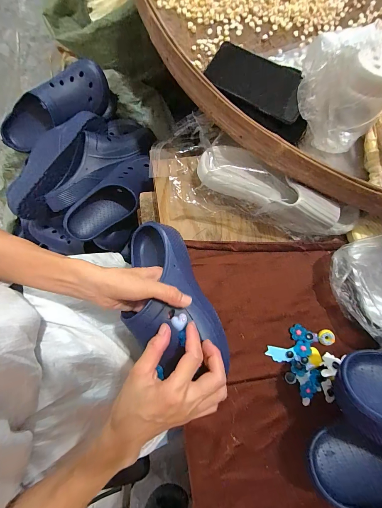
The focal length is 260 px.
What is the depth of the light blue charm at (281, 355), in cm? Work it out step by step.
Opposite edges: (264, 353), (297, 356)
Real size ≈ 5.0 cm
Apparent size = sqrt((297 - 264)^2 + (356 - 353)^2) = 33 px
Distance from the camera = focal length * real size / apparent size = 260 * 5.0 / 33 = 39.4 cm
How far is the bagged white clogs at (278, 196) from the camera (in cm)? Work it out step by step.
Opposite edges: (201, 156), (345, 233)
Real size ≈ 25.7 cm
Apparent size = sqrt((345 - 201)^2 + (233 - 156)^2) = 163 px
Distance from the camera = focal length * real size / apparent size = 260 * 25.7 / 163 = 41.0 cm
